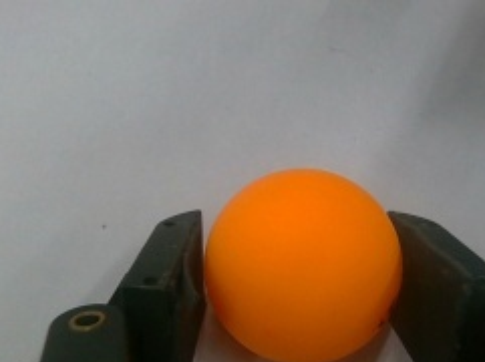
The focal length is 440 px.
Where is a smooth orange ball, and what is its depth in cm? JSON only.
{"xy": [304, 246], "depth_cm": 7.5}
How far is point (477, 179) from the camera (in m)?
0.128
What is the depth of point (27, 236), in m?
0.116
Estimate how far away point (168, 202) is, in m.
0.122
